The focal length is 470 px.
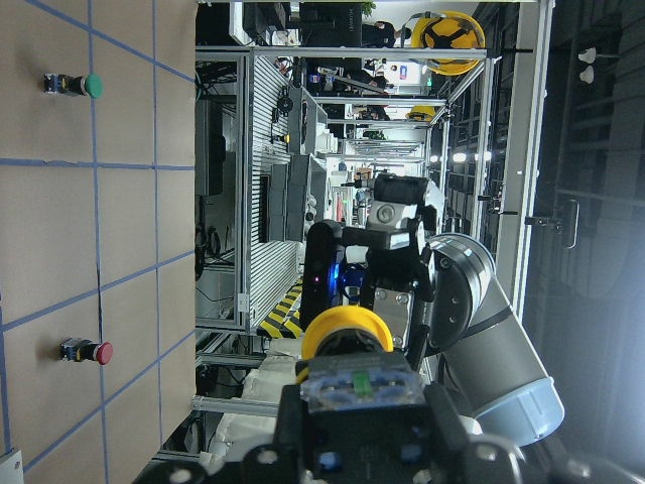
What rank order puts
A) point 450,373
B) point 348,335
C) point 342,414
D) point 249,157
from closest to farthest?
point 342,414 < point 348,335 < point 450,373 < point 249,157

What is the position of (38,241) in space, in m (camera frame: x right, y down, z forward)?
(-0.462, 0.000, 0.745)

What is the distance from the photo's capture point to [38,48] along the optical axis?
2.345 ft

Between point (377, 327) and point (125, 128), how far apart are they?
0.915 metres

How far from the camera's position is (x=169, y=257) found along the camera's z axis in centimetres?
119.4

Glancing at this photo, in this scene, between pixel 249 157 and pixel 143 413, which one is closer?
pixel 143 413

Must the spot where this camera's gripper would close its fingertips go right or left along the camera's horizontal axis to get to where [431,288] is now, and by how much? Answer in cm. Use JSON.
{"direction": "right", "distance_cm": 4.6}

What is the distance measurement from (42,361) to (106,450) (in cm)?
30.7

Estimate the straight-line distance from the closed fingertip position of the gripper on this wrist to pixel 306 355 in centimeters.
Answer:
5.0

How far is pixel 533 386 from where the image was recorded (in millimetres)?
387

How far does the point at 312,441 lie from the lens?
0.435 feet

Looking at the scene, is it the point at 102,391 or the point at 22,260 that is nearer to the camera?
the point at 22,260

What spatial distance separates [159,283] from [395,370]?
43.18 inches

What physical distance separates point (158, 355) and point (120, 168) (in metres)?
0.486

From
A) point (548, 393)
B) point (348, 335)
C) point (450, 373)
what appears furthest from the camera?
point (450, 373)

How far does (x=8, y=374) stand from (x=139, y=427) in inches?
18.42

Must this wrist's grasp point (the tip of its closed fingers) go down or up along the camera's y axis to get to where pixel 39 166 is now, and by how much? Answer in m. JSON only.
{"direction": "up", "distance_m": 0.176}

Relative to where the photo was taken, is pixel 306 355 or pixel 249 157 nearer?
pixel 306 355

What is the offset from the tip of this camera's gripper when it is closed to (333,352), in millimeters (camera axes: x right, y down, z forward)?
(-9, -14, 24)

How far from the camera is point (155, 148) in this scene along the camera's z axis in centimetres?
108.5

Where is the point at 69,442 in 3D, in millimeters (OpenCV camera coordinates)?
(-471, 367, 847)

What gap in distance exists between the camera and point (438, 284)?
292 millimetres

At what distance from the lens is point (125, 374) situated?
1024 millimetres

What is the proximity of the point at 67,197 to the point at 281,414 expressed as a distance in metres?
0.808

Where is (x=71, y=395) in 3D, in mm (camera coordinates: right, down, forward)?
(-466, 282, 847)

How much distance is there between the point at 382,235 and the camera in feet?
0.695

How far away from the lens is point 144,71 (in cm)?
102.6
